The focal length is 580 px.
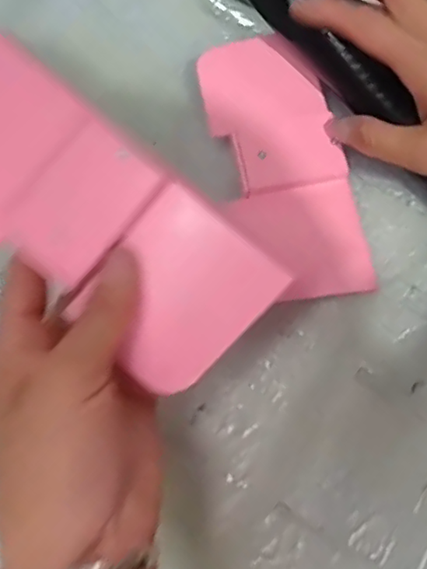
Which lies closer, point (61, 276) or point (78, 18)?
point (61, 276)

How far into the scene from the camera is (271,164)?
31.5cm

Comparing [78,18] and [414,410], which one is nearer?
[414,410]

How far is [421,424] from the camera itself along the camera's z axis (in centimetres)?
31.1

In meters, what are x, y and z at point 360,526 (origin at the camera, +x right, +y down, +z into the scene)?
(0.076, 0.120, 0.307)

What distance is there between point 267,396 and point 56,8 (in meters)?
0.29

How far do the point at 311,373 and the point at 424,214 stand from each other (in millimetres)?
115

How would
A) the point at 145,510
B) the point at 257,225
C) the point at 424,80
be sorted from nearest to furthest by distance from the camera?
the point at 145,510, the point at 424,80, the point at 257,225

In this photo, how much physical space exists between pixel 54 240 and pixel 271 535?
0.19 m

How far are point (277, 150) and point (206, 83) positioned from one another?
2.45 inches

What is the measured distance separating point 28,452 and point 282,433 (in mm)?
150

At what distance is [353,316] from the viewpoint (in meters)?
0.32

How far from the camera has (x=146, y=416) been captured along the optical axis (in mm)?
238

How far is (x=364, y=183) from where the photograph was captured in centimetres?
33.7

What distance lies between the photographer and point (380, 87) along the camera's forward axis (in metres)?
0.30

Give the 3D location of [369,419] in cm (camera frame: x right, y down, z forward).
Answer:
(8.4, 7.1, 31.5)

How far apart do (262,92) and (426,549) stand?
25.8cm

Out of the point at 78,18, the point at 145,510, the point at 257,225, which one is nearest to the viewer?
the point at 145,510

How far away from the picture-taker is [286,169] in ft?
1.03

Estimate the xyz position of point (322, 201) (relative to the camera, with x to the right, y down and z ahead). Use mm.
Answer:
(61, -46, 312)

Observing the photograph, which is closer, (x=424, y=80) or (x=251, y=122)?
(x=424, y=80)

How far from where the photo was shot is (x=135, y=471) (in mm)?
223

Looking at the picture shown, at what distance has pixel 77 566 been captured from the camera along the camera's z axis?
20.4 centimetres
